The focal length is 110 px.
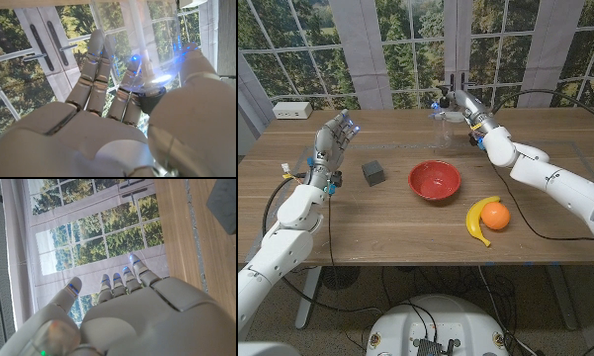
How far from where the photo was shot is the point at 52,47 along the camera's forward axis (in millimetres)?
355

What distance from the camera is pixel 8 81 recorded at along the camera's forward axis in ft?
1.054

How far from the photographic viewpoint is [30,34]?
328 millimetres

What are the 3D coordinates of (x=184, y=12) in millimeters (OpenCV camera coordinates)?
(356, -376, 591)

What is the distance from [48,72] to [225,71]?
1.873 metres

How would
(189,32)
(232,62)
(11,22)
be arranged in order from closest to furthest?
(11,22) → (189,32) → (232,62)

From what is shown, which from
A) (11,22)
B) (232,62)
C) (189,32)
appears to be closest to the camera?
(11,22)

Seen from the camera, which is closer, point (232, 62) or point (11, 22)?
point (11, 22)

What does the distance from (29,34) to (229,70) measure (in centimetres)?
190.0

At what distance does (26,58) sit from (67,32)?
0.141 meters

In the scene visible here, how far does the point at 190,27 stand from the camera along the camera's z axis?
24.49 inches

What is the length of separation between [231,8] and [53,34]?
5.272ft

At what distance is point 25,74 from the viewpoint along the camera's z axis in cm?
33.4

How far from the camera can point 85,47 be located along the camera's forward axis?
1.311ft

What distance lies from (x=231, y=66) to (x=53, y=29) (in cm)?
182.6

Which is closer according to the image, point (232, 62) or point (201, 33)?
point (201, 33)

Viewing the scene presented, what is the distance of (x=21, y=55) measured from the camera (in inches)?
12.80

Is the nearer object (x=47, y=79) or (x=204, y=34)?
(x=47, y=79)

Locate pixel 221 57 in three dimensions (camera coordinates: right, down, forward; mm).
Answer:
(1269, -354, 1333)

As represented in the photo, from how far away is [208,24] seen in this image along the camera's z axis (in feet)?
2.126

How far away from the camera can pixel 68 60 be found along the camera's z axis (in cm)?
37.8

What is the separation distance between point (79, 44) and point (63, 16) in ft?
0.276

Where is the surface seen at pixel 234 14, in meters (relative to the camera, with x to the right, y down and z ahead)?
(1.156, -0.675, 1.082)
